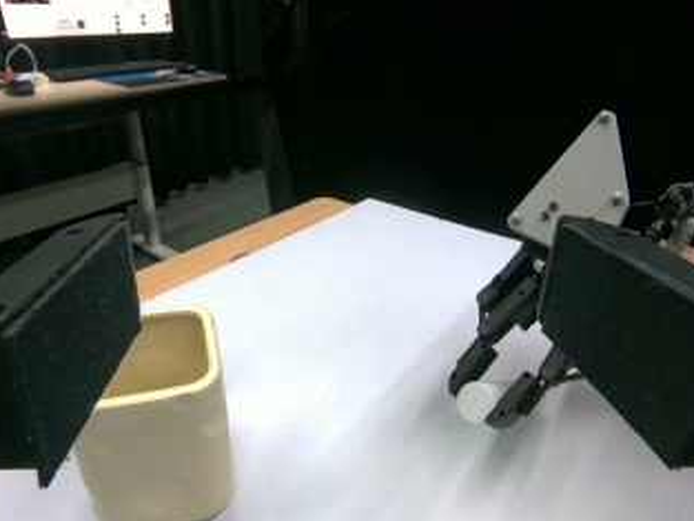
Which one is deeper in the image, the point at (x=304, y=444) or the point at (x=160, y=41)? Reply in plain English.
The more distant is the point at (x=160, y=41).
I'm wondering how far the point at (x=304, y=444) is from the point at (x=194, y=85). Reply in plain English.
That's roughly 123 cm.
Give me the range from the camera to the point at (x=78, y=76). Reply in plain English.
It's 137 cm away.
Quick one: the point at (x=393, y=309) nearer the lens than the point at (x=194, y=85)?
Yes.
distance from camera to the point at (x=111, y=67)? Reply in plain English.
149 cm from the camera.
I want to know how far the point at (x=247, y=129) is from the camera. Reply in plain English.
It's 274 cm away.
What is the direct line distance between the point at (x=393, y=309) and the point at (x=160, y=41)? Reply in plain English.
Roughly 213 cm in a straight line.
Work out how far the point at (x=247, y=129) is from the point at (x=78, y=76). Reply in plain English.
Roughly 140 cm in a straight line.
